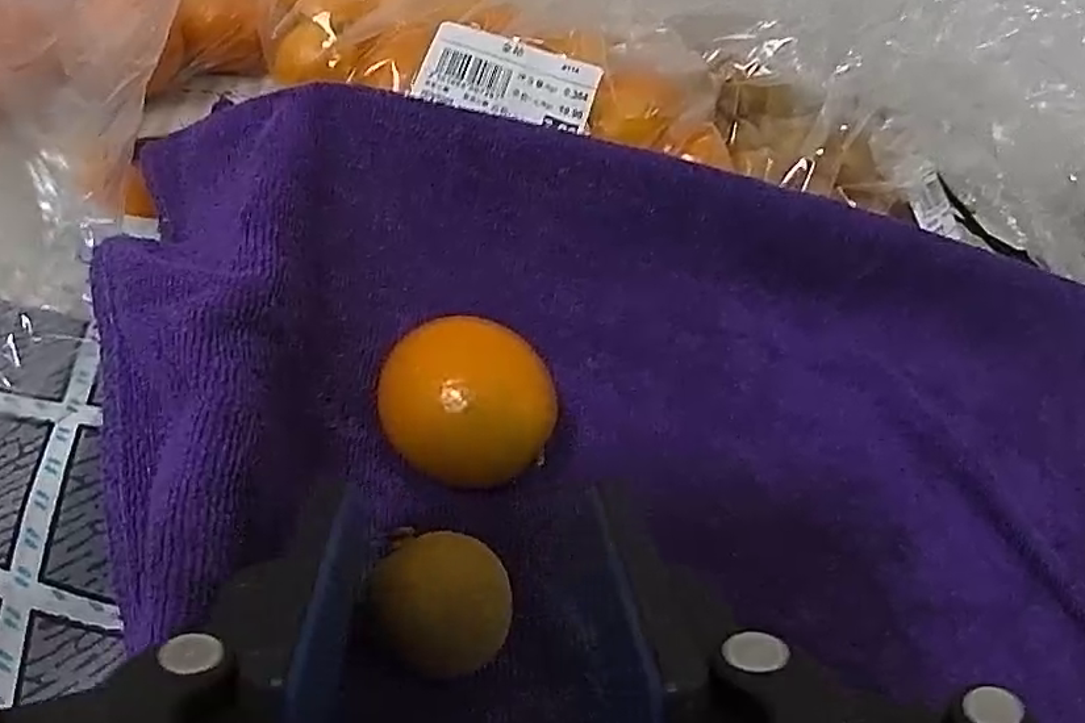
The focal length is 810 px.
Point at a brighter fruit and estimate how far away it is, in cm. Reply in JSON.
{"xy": [466, 400], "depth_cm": 14.7}
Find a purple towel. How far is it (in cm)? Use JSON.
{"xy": [889, 435], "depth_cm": 21.0}
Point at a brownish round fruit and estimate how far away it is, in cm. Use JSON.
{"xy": [435, 596], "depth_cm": 12.3}
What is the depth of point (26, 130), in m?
0.17
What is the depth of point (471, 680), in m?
0.13
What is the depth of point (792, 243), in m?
0.23
